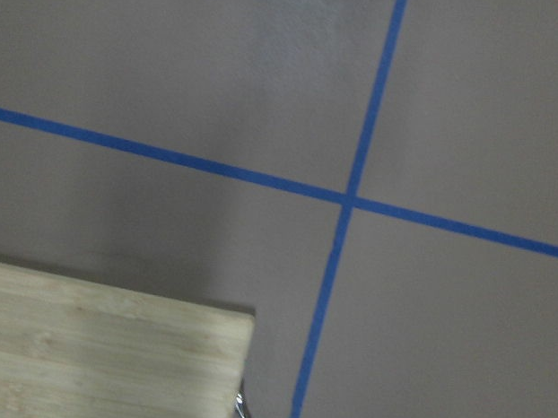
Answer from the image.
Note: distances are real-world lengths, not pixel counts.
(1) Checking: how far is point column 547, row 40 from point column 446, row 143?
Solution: About 14.0 centimeters, straight-line.
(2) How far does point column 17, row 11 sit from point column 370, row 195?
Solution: That's roughly 34.0 centimeters.
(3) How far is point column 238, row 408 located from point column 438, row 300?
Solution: It's about 19.6 centimeters.
